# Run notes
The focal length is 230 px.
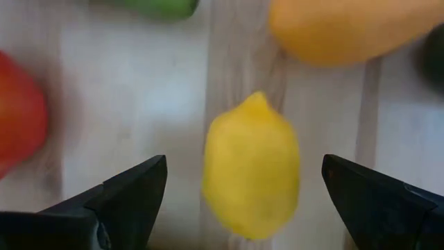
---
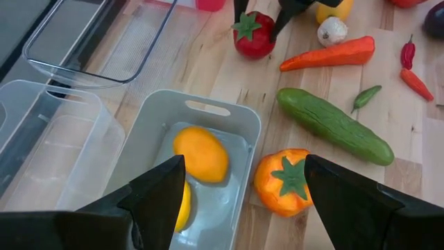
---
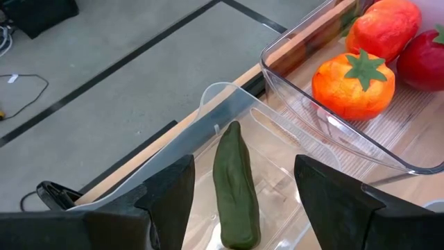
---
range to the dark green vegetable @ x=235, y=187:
21.1cm.
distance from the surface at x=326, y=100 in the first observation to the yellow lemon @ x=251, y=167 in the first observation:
6.2cm.
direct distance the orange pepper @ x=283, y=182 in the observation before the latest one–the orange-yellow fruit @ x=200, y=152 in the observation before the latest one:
9.8cm.
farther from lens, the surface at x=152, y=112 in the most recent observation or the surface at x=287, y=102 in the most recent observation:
The surface at x=152, y=112 in the most recent observation.
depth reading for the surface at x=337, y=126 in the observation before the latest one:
28.6cm.
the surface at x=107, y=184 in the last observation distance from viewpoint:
25.8cm.
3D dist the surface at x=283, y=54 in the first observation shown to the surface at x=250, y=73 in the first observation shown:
2.1cm.
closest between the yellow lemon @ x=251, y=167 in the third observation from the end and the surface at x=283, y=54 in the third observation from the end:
The yellow lemon @ x=251, y=167 in the third observation from the end.
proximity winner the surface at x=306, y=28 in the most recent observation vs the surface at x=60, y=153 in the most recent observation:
The surface at x=306, y=28 in the most recent observation.
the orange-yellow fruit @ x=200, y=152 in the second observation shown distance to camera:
25.9cm.
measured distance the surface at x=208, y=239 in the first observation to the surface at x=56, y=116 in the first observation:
12.0cm.
